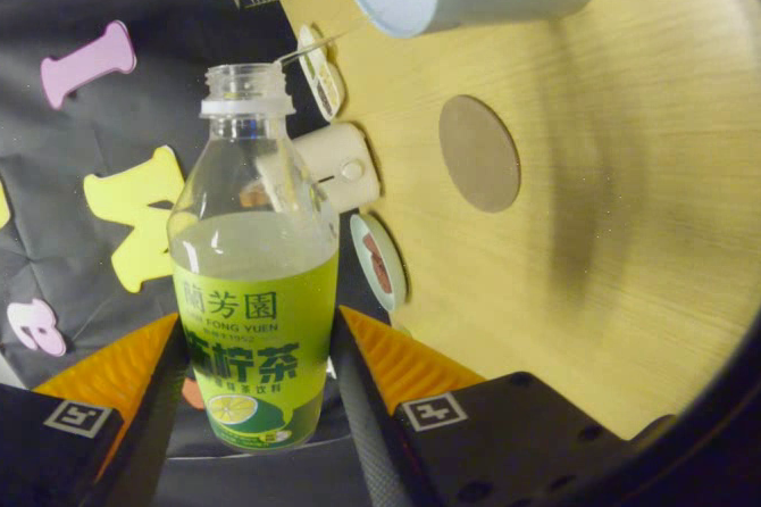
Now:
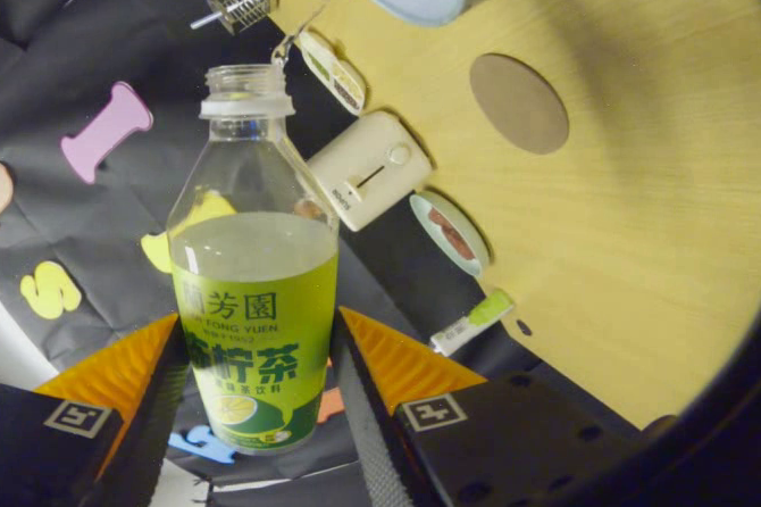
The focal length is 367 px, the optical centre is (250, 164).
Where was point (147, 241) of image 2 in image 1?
[90, 180]
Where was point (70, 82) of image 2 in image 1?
[72, 9]
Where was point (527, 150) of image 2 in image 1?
[471, 203]
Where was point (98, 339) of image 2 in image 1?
[12, 265]
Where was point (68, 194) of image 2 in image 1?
[31, 113]
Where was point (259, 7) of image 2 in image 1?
out of view
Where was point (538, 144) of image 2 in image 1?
[484, 201]
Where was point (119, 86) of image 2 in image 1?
[115, 25]
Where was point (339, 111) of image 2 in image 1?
[313, 112]
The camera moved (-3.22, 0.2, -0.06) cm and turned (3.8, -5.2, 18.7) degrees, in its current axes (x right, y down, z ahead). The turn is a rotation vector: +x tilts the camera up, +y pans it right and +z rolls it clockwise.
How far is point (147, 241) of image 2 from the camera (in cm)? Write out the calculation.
In image 1: (90, 180)
Lens distortion: too large to triangulate
Estimated depth ≈ 90.0 cm
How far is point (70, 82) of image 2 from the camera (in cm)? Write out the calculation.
In image 1: (72, 9)
Lens distortion: too large to triangulate
Estimated depth ≈ 89.2 cm
